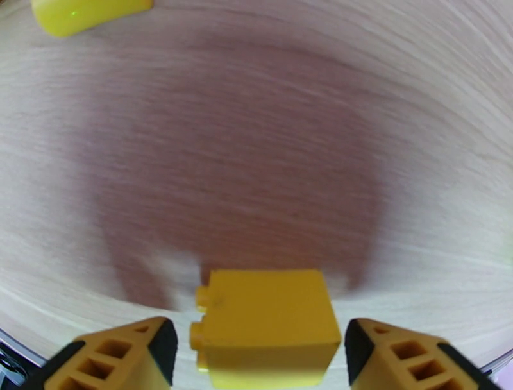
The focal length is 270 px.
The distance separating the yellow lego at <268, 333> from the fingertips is 27mm.
